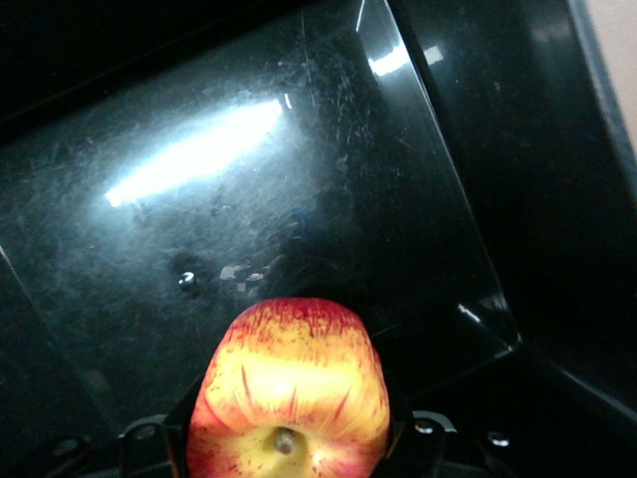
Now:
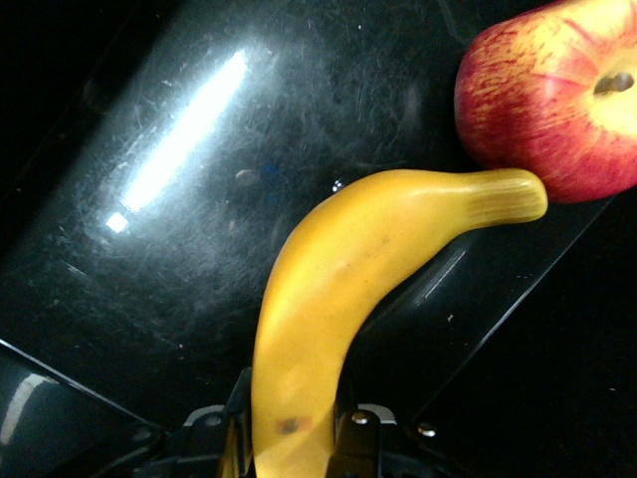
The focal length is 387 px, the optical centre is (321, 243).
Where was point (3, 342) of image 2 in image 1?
out of view
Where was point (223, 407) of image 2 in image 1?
on the gripper
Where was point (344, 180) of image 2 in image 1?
[196, 275]
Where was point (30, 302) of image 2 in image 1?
out of view
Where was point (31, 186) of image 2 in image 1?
out of view
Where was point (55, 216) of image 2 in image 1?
out of view
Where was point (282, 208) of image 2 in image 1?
[136, 276]
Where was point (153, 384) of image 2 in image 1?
out of view
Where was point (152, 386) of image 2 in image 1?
out of view
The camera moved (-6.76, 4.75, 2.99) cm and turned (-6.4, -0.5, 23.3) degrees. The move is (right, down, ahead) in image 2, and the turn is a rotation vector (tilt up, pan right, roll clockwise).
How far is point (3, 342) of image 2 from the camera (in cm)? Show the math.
Match in image 1: out of view, so can't triangulate
Depth ≈ 17.3 cm
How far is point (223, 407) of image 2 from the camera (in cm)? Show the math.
Match in image 1: it moves with the camera, so can't triangulate
Depth ≈ 12.9 cm
